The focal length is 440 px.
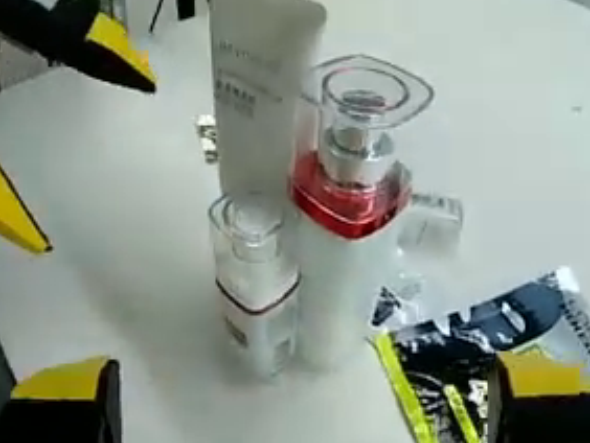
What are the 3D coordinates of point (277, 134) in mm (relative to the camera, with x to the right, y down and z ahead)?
(-7, -33, 165)

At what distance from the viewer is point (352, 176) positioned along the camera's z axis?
0.15 metres

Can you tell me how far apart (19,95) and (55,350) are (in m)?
0.34

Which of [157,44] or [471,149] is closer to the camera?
[471,149]

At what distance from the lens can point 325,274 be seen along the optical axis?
0.561 feet

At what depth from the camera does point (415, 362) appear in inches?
9.53

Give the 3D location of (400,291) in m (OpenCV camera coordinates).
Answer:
(0.067, 0.046, 0.276)

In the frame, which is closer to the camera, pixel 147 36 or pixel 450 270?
pixel 450 270

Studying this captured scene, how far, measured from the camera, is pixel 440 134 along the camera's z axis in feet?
1.30

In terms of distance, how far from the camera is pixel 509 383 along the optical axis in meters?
0.09

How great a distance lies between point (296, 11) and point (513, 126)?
36.2cm

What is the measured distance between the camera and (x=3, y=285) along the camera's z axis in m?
0.26

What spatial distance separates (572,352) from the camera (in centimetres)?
23.7

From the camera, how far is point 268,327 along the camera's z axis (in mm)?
186

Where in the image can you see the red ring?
(352, 191)

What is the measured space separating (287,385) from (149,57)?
41.5cm

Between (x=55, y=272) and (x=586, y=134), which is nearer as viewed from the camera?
(x=55, y=272)

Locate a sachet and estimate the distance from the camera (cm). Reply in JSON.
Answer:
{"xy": [438, 362], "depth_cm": 24.0}

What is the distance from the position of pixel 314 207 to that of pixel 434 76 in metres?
0.39
